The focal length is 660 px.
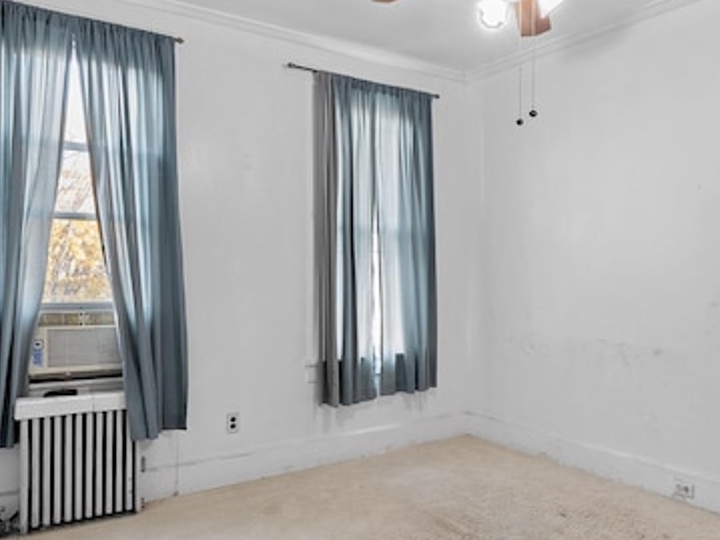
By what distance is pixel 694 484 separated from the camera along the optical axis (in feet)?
10.8

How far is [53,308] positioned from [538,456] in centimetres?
301

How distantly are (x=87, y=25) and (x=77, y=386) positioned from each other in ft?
6.05

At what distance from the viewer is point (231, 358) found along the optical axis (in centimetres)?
406

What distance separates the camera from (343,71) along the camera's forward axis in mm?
4480

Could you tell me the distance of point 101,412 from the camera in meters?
3.54

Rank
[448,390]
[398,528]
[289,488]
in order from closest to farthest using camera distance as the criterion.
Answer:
[398,528]
[289,488]
[448,390]

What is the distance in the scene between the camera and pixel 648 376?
3.60 m

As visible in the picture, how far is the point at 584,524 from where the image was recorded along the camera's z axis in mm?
3121

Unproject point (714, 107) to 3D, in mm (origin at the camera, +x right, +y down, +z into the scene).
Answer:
(1857, -852, 3277)

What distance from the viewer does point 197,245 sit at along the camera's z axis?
3.97 metres

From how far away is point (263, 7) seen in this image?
389 centimetres

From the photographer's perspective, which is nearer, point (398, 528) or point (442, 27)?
point (398, 528)

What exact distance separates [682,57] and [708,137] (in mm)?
485

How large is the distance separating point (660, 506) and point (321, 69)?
330 cm

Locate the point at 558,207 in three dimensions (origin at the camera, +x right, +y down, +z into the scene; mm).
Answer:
(1311, -408, 4238)

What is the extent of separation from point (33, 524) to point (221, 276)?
1543 mm

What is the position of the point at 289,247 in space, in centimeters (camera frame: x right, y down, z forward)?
(-42, -14, 426)

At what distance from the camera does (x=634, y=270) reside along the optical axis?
3706mm

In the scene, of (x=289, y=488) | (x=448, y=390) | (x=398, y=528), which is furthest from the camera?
(x=448, y=390)

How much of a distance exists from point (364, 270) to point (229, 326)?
3.05ft

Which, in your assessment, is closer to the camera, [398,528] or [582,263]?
[398,528]
